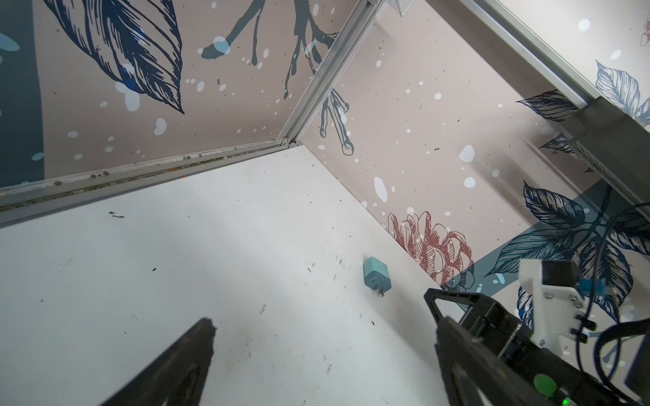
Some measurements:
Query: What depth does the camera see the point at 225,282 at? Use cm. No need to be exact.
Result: Roughly 25 cm.
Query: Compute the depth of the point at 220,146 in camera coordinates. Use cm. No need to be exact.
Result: Roughly 46 cm.
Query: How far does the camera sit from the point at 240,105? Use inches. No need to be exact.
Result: Roughly 16 in.
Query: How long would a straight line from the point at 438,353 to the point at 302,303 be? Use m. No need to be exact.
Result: Roughly 0.22 m.
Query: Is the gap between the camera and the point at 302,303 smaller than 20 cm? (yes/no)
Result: No.
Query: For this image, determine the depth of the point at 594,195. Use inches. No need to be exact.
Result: Roughly 17 in.
